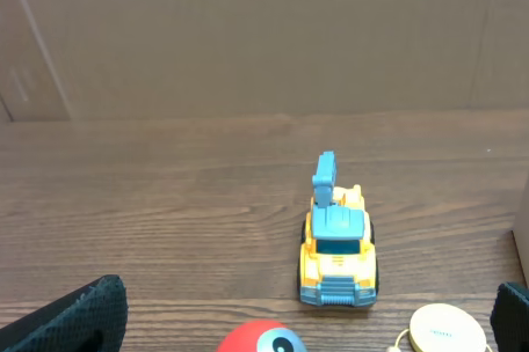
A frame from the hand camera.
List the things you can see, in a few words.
Toy truck, red rounded object with an eye, pale disc, wood-grain surface, gripper fingertips

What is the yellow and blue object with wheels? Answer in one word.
Truck

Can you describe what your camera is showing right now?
A toy vehicle, a rounded red object and a pale disc rest on a brown wood-grain surface, with dark gripper fingertips at the lower corners.

How much distance separates the camera from the pale yellow disc toy at (440, 332)?
10.3 in.

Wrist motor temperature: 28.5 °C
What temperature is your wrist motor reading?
My wrist motor is reading 28.5 °C.

